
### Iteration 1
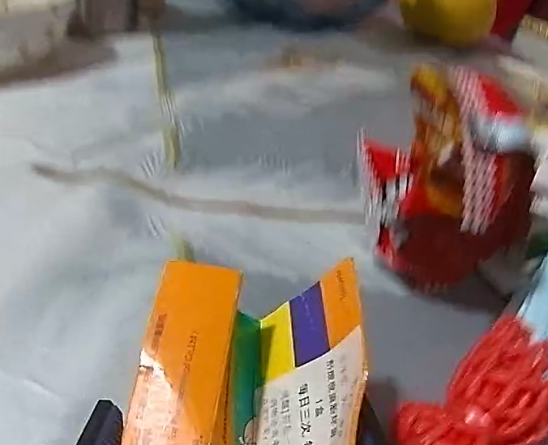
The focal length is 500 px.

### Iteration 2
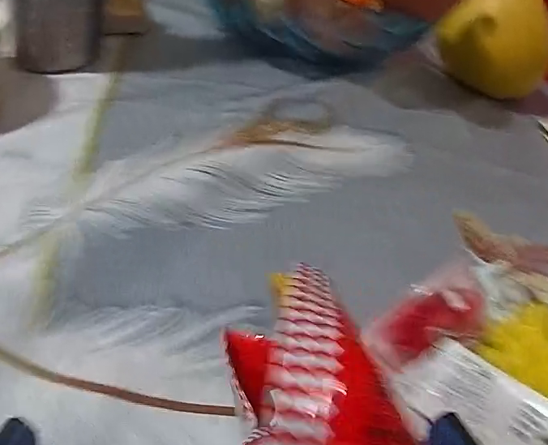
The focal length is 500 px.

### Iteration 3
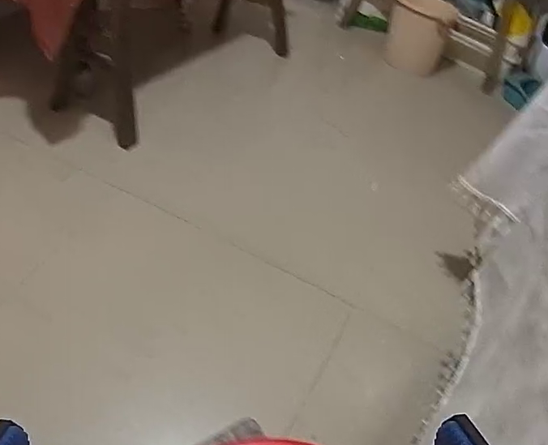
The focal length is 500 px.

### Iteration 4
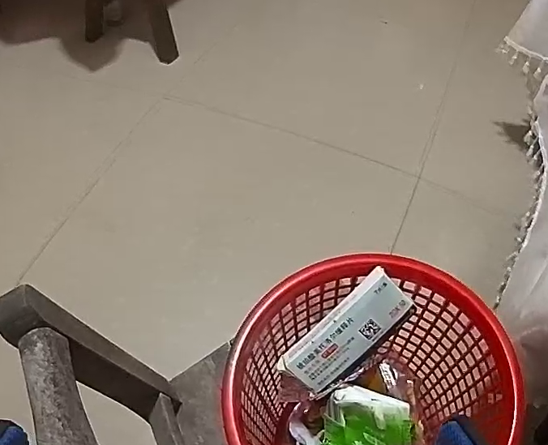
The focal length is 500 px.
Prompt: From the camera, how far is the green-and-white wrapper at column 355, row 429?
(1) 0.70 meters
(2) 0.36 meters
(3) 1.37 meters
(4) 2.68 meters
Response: (2)

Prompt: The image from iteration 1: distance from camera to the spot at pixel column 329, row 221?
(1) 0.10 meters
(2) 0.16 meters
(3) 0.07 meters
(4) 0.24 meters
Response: (4)

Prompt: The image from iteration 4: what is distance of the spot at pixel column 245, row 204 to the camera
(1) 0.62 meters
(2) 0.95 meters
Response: (2)

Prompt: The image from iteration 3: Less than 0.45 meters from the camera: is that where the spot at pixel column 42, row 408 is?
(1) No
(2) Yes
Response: (1)

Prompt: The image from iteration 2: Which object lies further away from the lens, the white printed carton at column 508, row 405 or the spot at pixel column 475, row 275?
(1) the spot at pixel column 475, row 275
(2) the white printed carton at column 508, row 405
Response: (1)

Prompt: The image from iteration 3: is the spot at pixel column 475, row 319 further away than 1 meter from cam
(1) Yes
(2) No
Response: (2)

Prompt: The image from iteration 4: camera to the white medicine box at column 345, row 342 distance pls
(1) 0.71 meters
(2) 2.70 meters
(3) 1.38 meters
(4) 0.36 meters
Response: (4)

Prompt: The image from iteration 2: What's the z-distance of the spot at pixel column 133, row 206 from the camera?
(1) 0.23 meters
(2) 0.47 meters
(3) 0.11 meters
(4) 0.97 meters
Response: (1)

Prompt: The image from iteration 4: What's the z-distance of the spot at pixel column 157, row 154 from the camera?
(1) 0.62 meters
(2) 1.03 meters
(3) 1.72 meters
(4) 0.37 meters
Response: (2)

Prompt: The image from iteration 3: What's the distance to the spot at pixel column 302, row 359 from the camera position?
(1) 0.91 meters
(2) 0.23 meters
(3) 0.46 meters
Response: (1)

